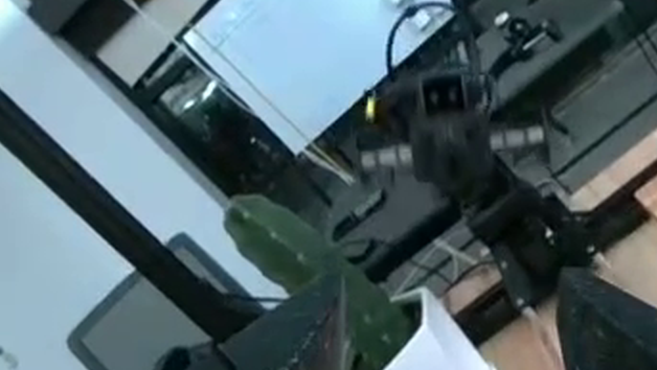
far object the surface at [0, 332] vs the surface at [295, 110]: the surface at [295, 110]
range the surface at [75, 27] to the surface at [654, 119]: 3.20 meters
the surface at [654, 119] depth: 2.71 meters
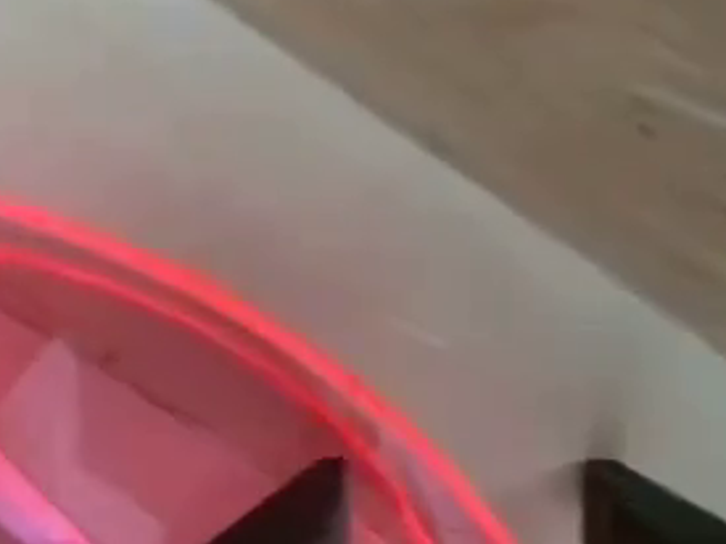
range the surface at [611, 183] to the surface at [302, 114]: 0.03 meters
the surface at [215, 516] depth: 0.12 meters
